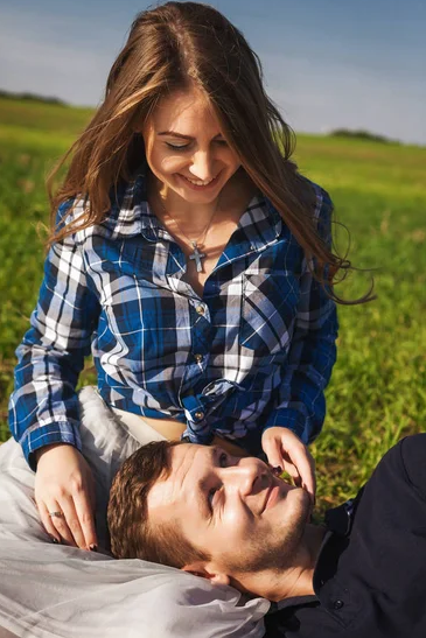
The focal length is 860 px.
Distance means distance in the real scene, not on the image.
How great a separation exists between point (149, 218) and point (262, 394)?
0.73m

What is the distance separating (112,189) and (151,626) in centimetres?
147

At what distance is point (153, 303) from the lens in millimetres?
2843

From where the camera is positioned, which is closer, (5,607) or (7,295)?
(5,607)

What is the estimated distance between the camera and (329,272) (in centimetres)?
310

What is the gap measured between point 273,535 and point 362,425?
2.01 meters

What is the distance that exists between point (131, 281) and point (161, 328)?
0.19 m

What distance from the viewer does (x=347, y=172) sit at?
24025mm

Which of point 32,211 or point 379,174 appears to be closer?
point 32,211

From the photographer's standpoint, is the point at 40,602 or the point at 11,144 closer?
the point at 40,602

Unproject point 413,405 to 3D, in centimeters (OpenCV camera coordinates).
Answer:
(106, 46, 453)

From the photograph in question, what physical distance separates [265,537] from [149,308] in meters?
0.84

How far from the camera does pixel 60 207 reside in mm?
3030

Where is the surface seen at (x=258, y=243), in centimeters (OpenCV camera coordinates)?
(16, -26, 292)

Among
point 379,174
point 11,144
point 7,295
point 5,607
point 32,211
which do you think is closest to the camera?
point 5,607

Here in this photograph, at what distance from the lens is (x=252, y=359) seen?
2.90 meters

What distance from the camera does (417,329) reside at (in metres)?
6.15

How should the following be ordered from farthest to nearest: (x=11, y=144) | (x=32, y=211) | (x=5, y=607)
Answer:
1. (x=11, y=144)
2. (x=32, y=211)
3. (x=5, y=607)

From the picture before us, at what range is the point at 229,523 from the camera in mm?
2504

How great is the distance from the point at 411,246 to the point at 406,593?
7.83 meters

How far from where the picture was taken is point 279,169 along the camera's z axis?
9.16 ft

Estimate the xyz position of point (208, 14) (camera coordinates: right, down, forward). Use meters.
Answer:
(-0.01, -0.95, 2.68)

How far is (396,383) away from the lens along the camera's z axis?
195 inches
